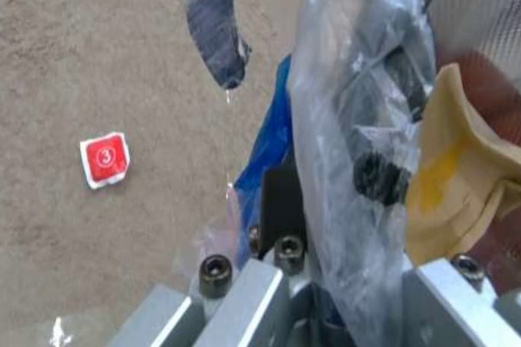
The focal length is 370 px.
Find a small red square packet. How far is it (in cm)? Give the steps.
Pixel: (105, 159)
Edge pixels: (83, 167), (129, 153)
Size in the image = √((129 − 83)² + (167 − 153)²) = 48 px
Actual size ≈ 5.0 cm
Depth = focal length × actual size ÷ size in the image = 370 × 5.0 ÷ 48 = 38.5 cm
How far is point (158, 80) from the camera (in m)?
0.459
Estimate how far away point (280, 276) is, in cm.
8.4
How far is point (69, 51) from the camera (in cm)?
43.7
